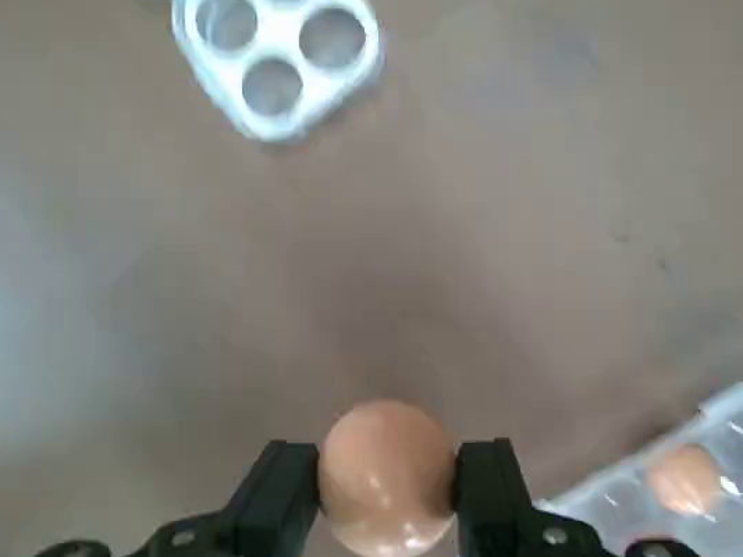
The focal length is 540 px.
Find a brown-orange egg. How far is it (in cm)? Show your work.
Location: (685, 478)
Edge pixels: (668, 453), (707, 512)
Apparent size = sqrt((707 - 668)^2 + (512 - 453)^2) = 71 px
Real size ≈ 4.1 cm
Depth = focal length * real size / apparent size = 540 * 4.1 / 71 = 31.2 cm
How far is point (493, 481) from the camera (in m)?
0.12
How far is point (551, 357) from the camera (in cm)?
36.8
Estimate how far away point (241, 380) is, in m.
0.39
